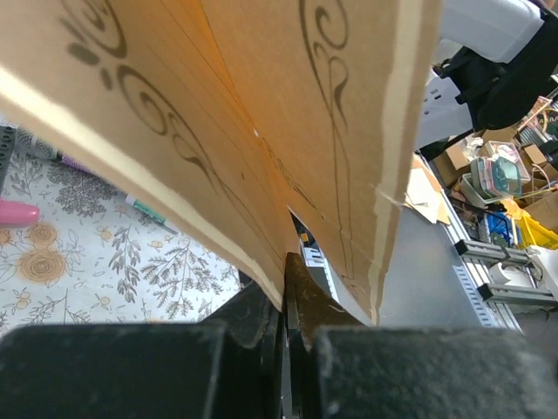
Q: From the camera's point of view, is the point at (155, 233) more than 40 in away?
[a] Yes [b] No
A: b
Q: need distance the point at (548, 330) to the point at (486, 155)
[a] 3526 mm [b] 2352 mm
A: b
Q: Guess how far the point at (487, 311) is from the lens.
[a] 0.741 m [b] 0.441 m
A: a
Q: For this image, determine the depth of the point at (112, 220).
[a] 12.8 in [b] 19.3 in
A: b
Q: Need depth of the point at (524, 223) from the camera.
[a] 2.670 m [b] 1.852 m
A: a
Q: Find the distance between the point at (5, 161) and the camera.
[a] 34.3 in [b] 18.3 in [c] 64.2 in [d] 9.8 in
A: b
